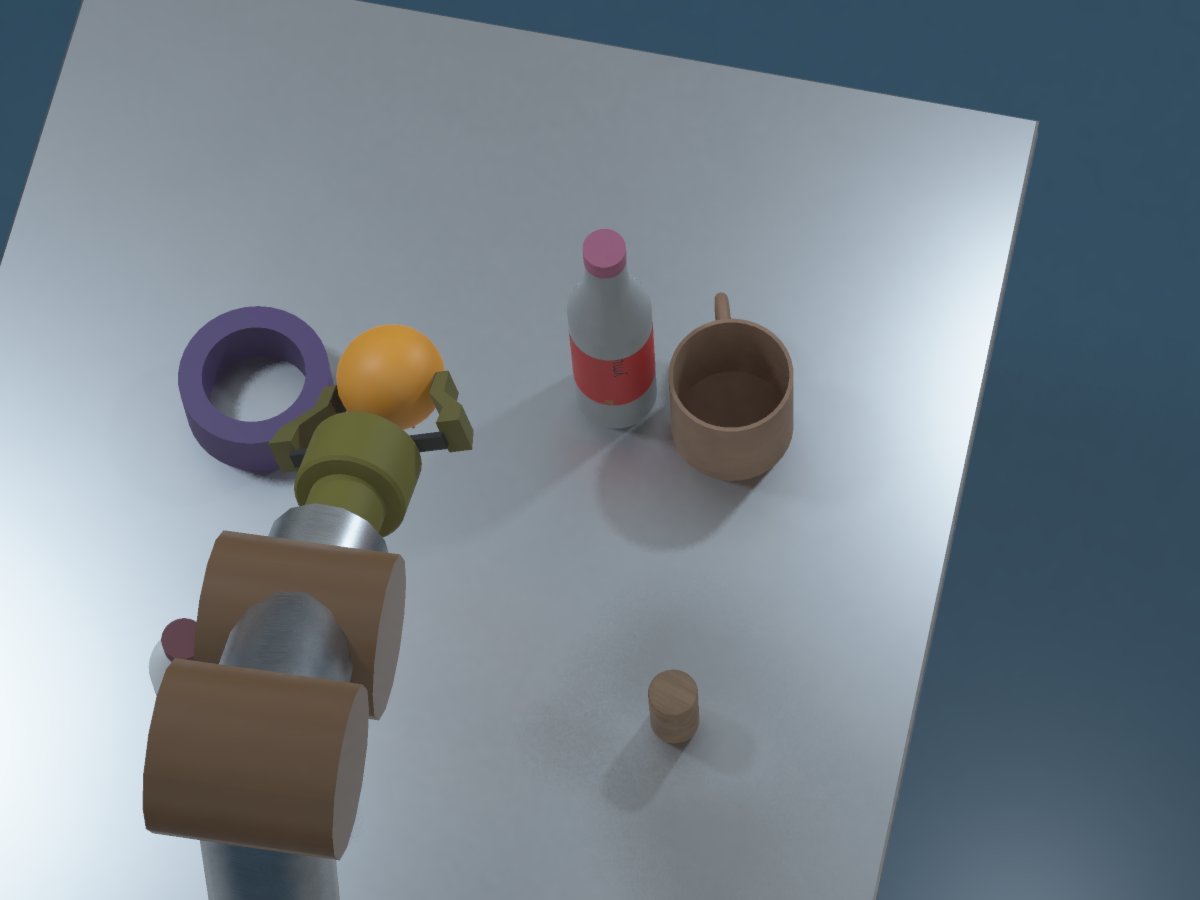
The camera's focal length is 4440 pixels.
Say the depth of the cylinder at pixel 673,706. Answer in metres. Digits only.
3.10
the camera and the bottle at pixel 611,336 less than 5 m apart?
yes
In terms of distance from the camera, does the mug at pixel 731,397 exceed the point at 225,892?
yes
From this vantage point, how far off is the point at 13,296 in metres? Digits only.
3.31
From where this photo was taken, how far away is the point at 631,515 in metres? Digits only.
3.22
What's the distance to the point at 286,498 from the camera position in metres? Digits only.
3.23
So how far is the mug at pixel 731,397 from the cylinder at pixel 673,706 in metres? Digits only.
0.27
